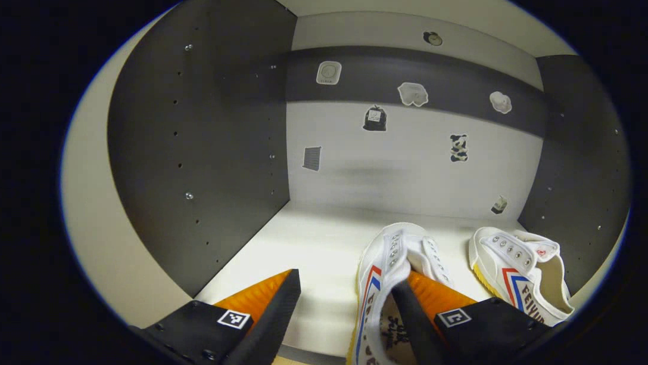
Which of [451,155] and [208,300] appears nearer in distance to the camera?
[208,300]

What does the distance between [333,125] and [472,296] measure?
0.34 meters

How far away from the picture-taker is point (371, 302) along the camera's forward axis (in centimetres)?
10.6

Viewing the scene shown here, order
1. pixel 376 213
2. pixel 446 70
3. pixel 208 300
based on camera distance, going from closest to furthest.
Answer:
pixel 208 300, pixel 446 70, pixel 376 213

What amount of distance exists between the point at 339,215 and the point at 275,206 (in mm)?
114

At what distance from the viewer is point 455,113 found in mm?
230

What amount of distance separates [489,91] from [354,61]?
235 millimetres

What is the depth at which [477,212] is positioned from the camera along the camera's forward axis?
0.920ft

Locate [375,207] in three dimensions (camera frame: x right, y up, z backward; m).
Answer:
(0.095, -0.052, -0.342)

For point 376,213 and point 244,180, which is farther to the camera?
point 376,213

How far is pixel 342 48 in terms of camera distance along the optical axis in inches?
9.25

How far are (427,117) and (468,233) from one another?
9.09 inches

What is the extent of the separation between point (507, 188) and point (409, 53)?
13.11 inches

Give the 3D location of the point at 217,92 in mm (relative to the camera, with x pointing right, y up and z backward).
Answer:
(-115, 106, -157)

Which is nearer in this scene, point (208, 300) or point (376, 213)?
point (208, 300)

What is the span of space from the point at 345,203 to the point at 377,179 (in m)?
0.08

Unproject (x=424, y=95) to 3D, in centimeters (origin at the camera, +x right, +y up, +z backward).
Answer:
(15.0, 15.5, -23.4)

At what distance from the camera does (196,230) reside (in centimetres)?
15.8

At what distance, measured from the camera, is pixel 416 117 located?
25.5 cm

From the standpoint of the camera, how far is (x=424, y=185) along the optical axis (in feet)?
0.97

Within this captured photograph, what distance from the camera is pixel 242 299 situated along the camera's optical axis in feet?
0.29

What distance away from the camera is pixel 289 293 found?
11.2 cm

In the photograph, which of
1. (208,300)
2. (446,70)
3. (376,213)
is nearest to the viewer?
(208,300)
